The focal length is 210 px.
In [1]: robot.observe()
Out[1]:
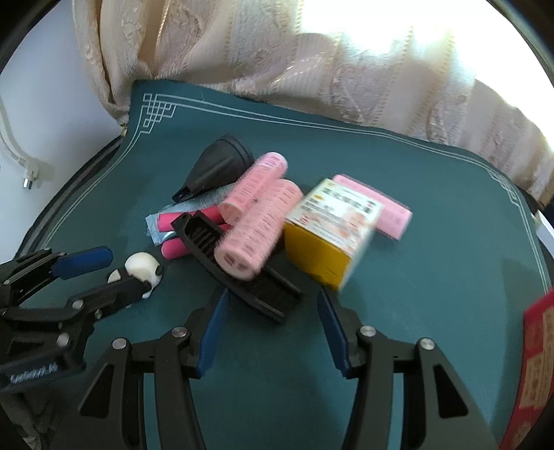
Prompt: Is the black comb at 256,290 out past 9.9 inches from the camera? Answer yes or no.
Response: No.

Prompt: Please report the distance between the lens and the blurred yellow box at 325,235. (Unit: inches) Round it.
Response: 4 inches.

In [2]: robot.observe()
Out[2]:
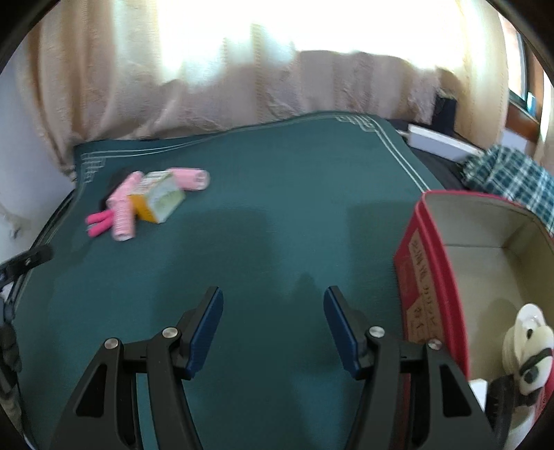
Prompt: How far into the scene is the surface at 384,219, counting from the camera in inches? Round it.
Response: 7 inches.

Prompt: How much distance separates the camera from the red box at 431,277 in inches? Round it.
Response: 3 inches.

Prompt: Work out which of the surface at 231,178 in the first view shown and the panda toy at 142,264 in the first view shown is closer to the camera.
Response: The panda toy at 142,264 in the first view shown.

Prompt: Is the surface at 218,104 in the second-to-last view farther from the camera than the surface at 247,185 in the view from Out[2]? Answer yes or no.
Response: Yes.

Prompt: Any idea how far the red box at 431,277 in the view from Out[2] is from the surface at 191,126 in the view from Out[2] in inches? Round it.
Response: 19 inches.

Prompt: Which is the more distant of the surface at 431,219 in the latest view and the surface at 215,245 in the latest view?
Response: The surface at 215,245 in the latest view.

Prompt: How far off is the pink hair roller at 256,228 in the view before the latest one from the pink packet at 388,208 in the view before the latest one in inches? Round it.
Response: 4 inches.

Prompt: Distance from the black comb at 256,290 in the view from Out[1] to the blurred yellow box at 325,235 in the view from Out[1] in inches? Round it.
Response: 2 inches.

